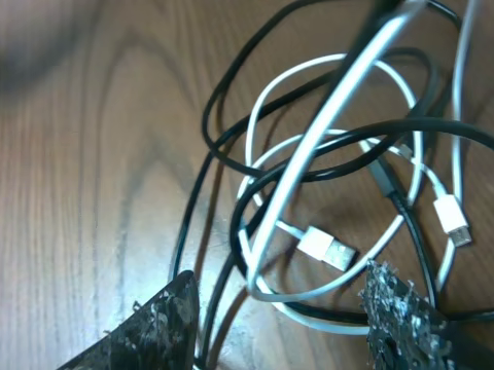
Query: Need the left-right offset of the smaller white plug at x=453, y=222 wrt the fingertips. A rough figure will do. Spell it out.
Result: eighty-three millimetres to the right
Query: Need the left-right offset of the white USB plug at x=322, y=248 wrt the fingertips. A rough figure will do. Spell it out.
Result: twenty-four millimetres to the right
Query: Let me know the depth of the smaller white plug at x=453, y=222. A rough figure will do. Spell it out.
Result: one hundred fifty-four millimetres
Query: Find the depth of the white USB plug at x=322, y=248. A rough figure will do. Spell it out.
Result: one hundred sixty-six millimetres
